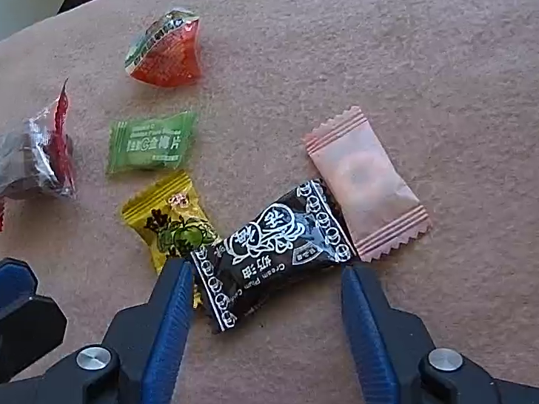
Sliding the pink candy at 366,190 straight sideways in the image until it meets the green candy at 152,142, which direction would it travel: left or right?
left
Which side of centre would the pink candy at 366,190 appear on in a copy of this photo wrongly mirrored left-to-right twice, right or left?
right
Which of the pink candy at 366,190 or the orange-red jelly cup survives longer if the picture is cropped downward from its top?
the pink candy
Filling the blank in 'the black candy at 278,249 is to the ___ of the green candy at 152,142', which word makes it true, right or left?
right
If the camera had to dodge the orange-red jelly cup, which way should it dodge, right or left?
right
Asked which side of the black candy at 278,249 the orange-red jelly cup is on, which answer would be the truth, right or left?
left
